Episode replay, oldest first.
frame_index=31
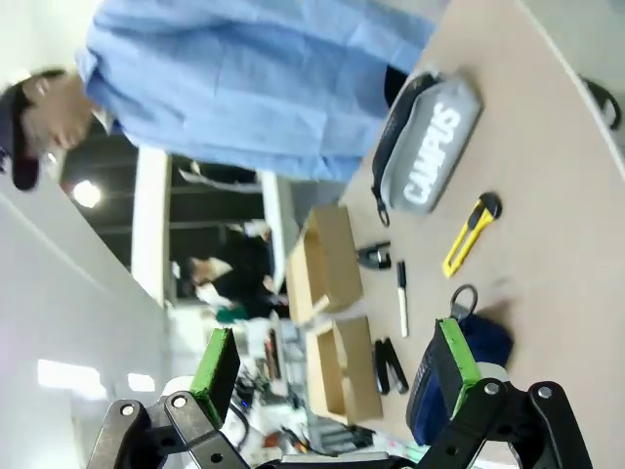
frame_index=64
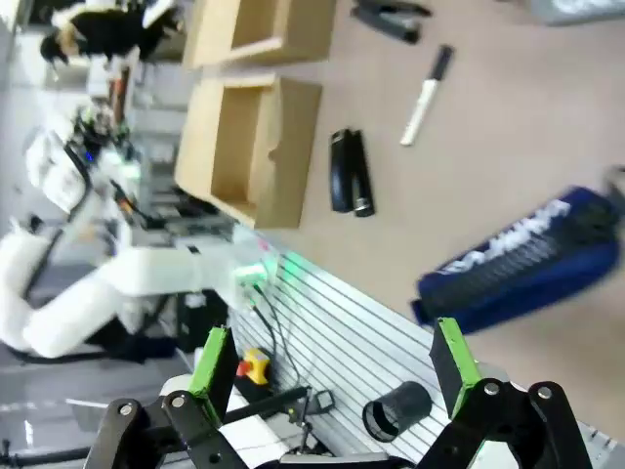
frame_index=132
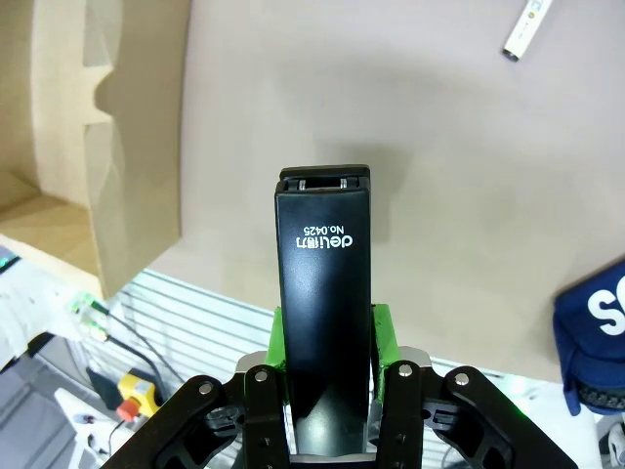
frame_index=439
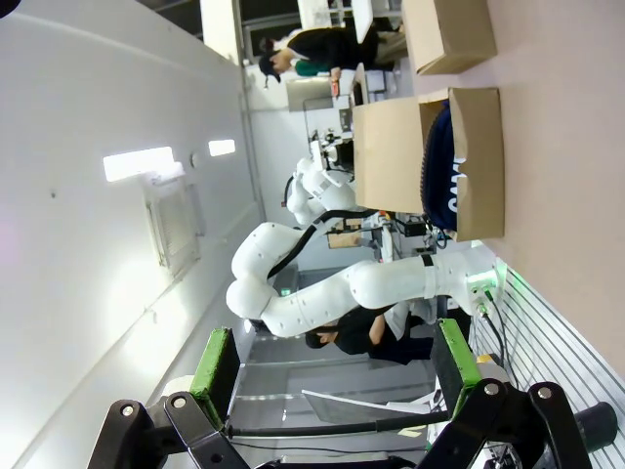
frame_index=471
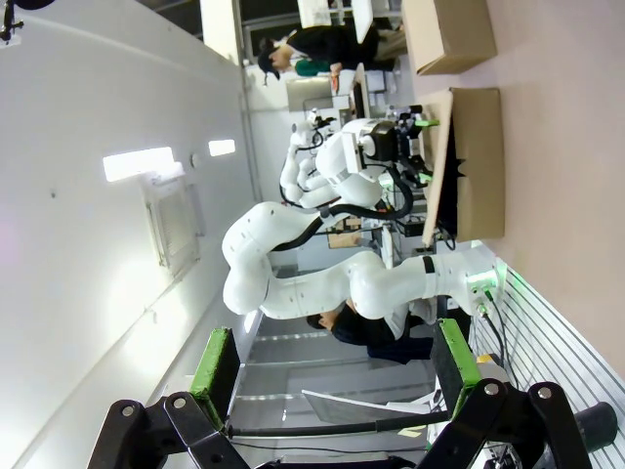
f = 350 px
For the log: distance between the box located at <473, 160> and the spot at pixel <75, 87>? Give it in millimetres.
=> As the crow flies, the box located at <473, 160> to the spot at pixel <75, 87> is 2274 mm.
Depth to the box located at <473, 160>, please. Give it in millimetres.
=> The camera sees the box located at <473, 160> at a depth of 489 mm.
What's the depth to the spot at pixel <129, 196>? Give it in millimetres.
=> The spot at pixel <129, 196> is at a depth of 2369 mm.
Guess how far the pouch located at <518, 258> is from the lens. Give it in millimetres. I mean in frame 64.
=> The camera sees the pouch located at <518, 258> at a depth of 240 mm.
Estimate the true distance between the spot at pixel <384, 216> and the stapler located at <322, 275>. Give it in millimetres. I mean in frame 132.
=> A straight line from the spot at pixel <384, 216> to the stapler located at <322, 275> would be 115 mm long.
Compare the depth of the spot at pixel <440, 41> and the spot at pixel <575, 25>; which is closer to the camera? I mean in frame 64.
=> In the depth comparison of the spot at pixel <440, 41> and the spot at pixel <575, 25>, the closer one is the spot at pixel <575, 25>.
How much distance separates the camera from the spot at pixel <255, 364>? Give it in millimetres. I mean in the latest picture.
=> Looking through the camera, the spot at pixel <255, 364> is about 4285 mm away.
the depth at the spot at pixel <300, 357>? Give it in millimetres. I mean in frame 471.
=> The z-distance from the camera to the spot at pixel <300, 357> is 4477 mm.
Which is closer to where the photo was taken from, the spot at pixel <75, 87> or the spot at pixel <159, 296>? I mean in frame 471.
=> Measured from the camera, the closer of the spot at pixel <75, 87> and the spot at pixel <159, 296> is the spot at pixel <75, 87>.
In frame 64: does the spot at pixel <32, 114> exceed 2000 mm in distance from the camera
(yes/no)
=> yes
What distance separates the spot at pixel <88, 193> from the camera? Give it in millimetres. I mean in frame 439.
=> From where the picture was taken, the spot at pixel <88, 193> is about 1894 mm away.
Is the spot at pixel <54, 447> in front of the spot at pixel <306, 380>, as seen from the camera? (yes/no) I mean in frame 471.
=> yes
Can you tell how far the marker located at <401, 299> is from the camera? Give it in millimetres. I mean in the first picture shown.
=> Measured from the camera, the marker located at <401, 299> is 620 mm away.
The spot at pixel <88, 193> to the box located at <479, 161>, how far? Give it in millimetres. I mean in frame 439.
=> The distance from the spot at pixel <88, 193> to the box located at <479, 161> is 2160 mm.
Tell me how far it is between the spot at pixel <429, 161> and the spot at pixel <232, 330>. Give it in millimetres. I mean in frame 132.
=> A straight line from the spot at pixel <429, 161> to the spot at pixel <232, 330> would be 388 mm long.
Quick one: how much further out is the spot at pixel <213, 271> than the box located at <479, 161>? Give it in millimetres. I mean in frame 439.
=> The spot at pixel <213, 271> is more remote from the camera than the box located at <479, 161> by 3388 mm.
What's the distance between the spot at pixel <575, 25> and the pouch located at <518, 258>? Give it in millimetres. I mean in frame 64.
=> distance from the spot at pixel <575, 25> to the pouch located at <518, 258> is roughly 249 mm
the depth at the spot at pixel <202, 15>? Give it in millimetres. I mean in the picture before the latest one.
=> Relative to the camera, the spot at pixel <202, 15> sits at a depth of 4481 mm.
